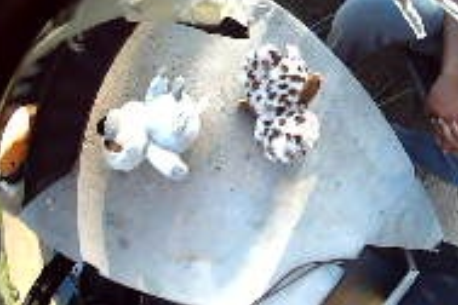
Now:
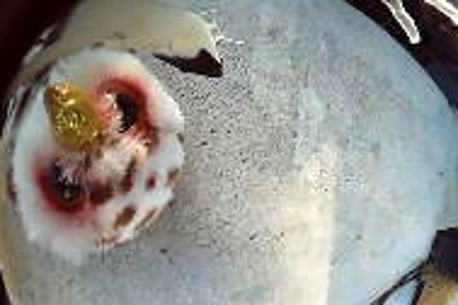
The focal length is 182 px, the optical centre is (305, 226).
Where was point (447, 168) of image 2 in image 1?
[390, 211]
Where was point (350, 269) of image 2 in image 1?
[300, 235]
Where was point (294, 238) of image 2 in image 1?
[282, 207]
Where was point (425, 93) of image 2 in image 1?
[391, 161]
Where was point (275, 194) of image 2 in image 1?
[282, 186]
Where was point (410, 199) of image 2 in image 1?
[350, 217]
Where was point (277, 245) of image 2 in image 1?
[274, 207]
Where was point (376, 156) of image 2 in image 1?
[336, 187]
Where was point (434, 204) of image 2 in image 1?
[370, 228]
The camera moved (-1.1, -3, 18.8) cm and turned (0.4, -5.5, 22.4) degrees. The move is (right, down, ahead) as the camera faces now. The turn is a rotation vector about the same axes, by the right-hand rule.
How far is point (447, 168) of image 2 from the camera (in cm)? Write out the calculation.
In image 1: (390, 211)
Lens distortion: too large to triangulate
Depth by eye ≈ 27.1 cm
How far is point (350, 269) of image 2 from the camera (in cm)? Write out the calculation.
In image 1: (300, 235)
Lens distortion: small
With the camera's turn undone = (300, 235) rotated by (-0.4, 5.5, -22.4) degrees = (321, 234)
Shift in y = 234 - 269 = -35 px
Pixels from centre = 234 - 226 = 8 px
Depth = (focal length * move down - pixels from centre * move ahead) / shift = (182 * (-3) - 8 * 18.8) / (-35) = (-546 - 150.4) / (-35) = -696.4 / (-35) = 19.9 cm
